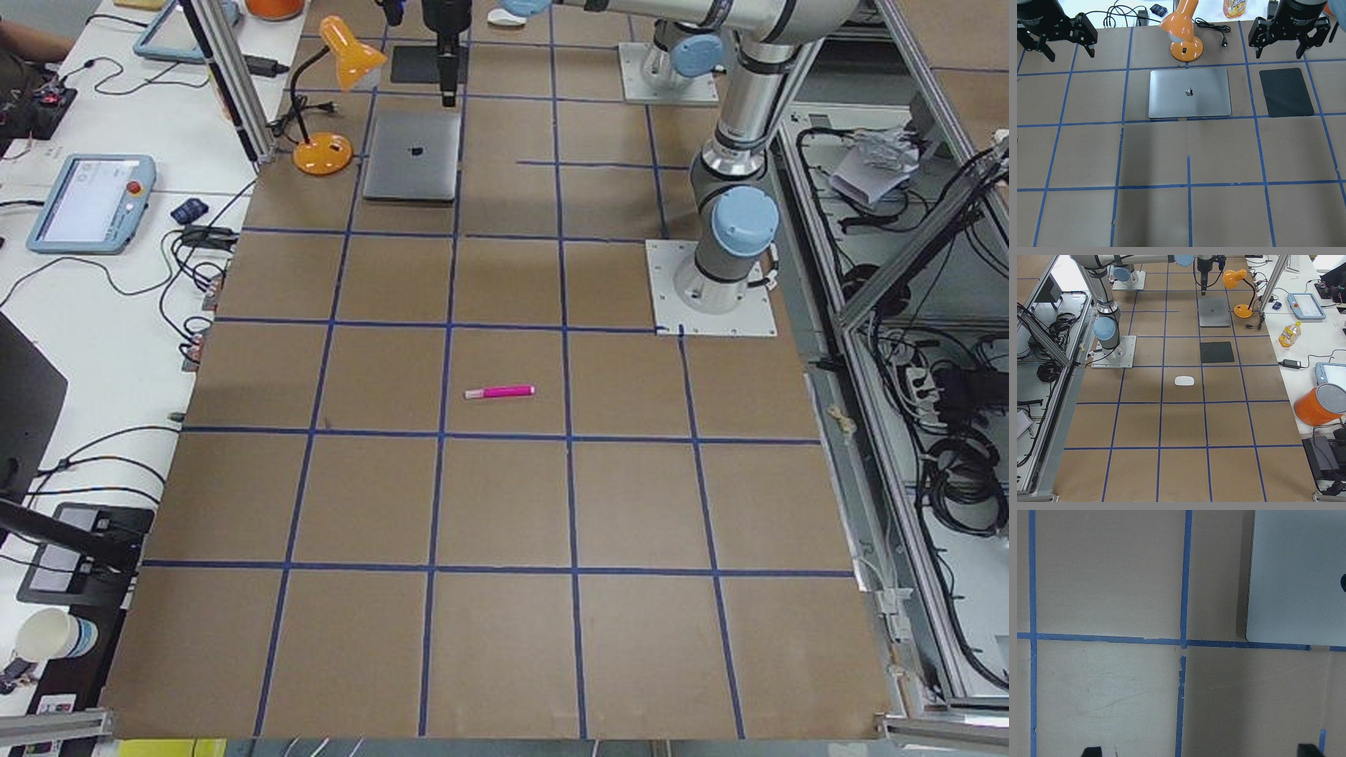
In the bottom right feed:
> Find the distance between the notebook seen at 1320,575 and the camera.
roughly 50 cm
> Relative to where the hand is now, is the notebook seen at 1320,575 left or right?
right
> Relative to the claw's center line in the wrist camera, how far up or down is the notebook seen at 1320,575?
12 cm up
